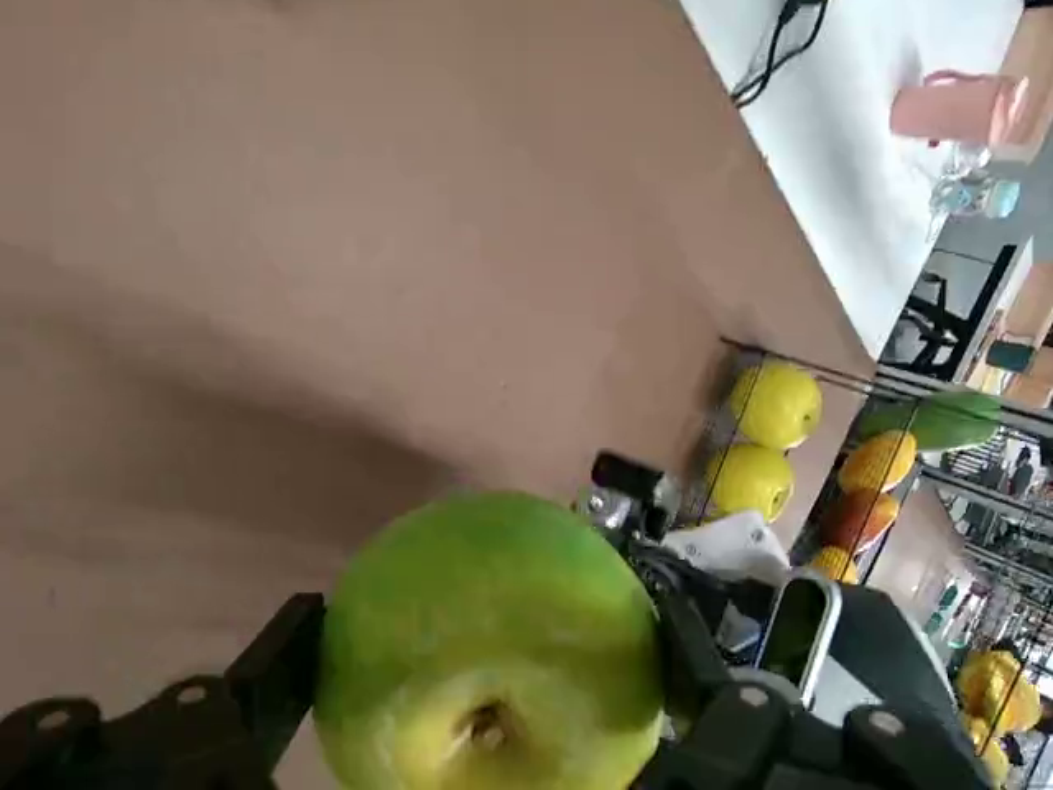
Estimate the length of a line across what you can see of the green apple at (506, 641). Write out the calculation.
Real size ≈ 7.0 cm
Endpoints: (323, 641), (655, 641)
Size in the image = 655 - 323 = 332 px
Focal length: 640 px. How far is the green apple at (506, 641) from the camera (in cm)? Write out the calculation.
Distance from the camera = focal length * real size / size in the image = 640 * 7.0 / 332 = 13.5 cm
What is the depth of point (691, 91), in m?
0.631
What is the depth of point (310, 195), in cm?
41.4
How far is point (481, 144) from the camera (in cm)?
48.8
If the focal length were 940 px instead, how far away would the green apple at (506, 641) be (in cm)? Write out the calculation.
Distance from the camera = focal length * real size / size in the image = 940 * 7.0 / 332 = 19.8 cm
